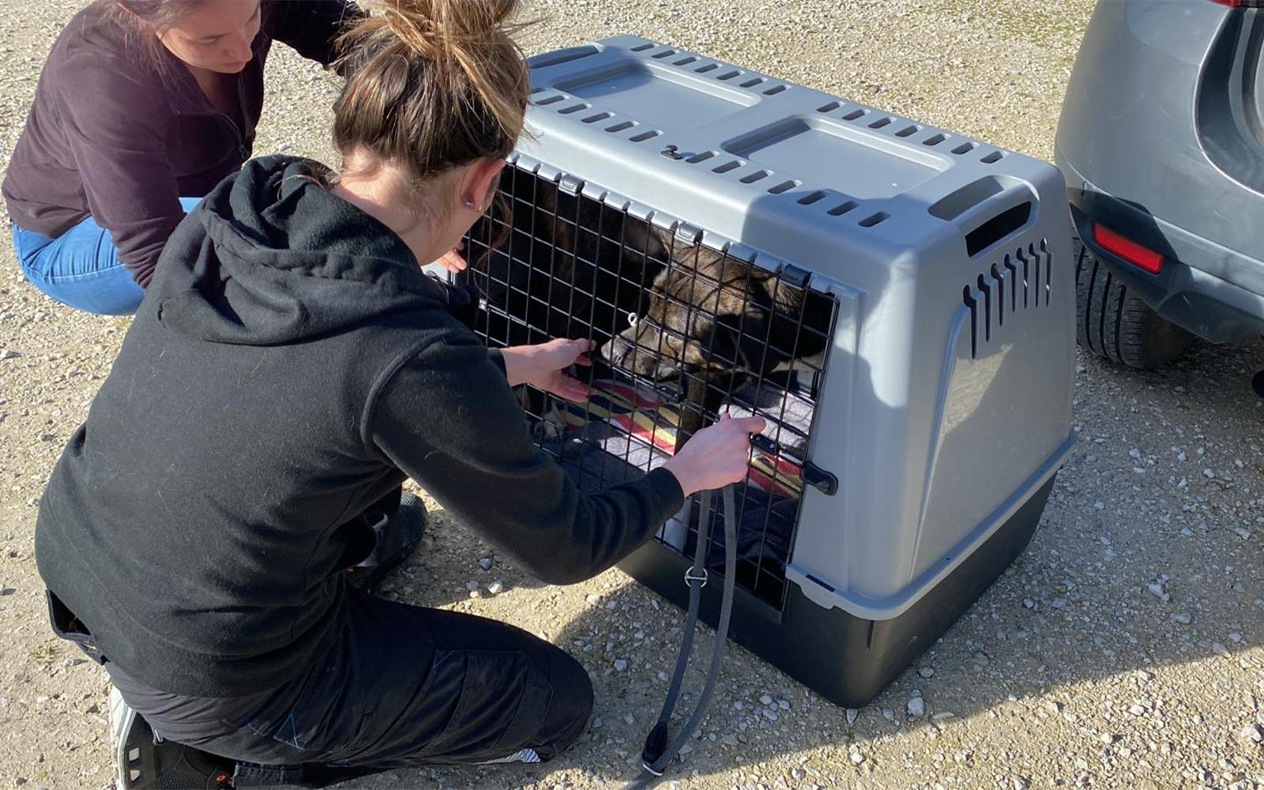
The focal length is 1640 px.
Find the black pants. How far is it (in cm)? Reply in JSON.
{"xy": [391, 697], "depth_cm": 206.5}
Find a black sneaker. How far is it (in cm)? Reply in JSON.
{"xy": [391, 543], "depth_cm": 247.6}
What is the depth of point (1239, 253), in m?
2.380
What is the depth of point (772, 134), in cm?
229.5
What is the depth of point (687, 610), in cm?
240.3
